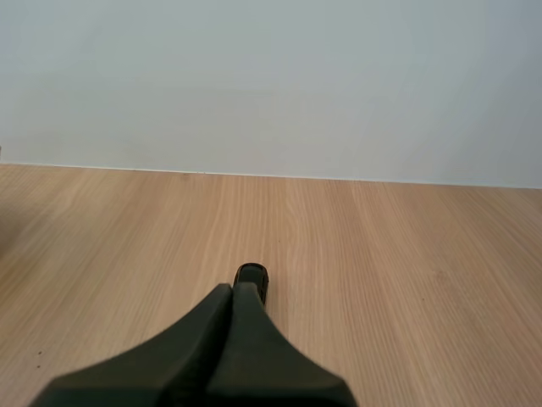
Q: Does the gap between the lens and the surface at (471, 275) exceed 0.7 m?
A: no
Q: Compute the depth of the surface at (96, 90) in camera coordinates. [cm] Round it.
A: 37 cm
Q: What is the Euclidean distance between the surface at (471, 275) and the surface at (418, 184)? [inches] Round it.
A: 6 in
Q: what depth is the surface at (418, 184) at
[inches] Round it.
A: 17 in
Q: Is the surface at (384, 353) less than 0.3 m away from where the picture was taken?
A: yes
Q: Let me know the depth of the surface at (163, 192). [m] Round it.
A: 0.39 m
